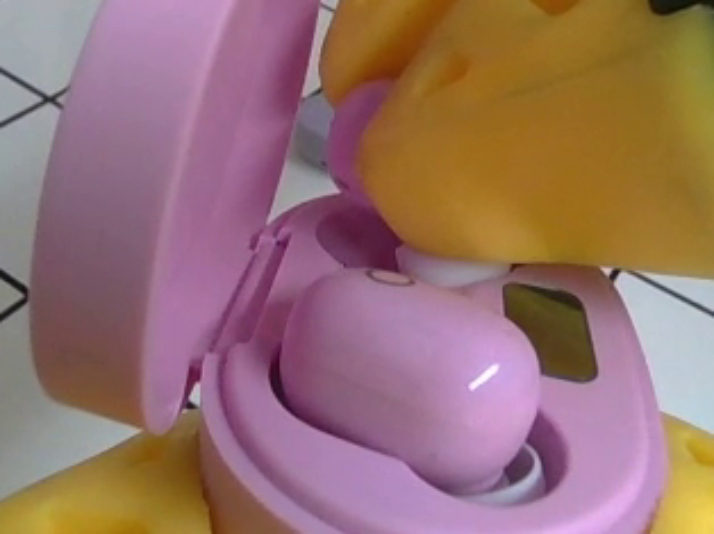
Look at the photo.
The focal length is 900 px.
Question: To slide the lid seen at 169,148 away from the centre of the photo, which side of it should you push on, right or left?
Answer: right

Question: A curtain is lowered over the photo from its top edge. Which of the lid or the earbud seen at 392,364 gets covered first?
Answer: the lid

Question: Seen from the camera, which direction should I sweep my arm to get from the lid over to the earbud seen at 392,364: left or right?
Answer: right

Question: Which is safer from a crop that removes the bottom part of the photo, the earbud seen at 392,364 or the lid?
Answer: the lid

